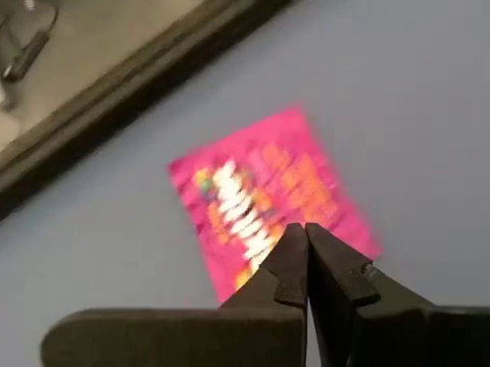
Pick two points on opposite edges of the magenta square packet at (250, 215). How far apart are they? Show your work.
Physical size ≈ 7.0 cm
Opposite edges: (198, 236), (338, 181)
Apparent size = √((338 - 198)² + (236 - 181)²) = 150 px
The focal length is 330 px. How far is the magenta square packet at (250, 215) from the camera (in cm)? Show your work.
Distance = focal length × physical size / apparent size = 330 × 7.0 / 150 = 15.4 cm
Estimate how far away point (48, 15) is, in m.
1.693
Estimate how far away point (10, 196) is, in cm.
18.3
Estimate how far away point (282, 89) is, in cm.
18.1
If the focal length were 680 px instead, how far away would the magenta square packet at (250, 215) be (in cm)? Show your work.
Distance = focal length × physical size / apparent size = 680 × 7.0 / 150 = 31.7 cm
